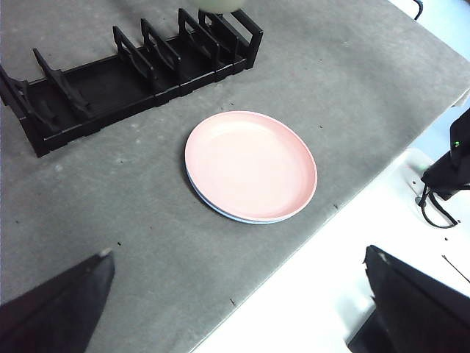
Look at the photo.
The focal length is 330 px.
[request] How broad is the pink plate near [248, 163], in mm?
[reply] ~203 mm
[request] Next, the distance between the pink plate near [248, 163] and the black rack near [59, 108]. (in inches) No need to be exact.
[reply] ~11 in
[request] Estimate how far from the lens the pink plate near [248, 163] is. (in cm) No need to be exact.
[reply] ~52 cm
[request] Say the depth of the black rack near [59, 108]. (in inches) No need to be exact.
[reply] ~19 in
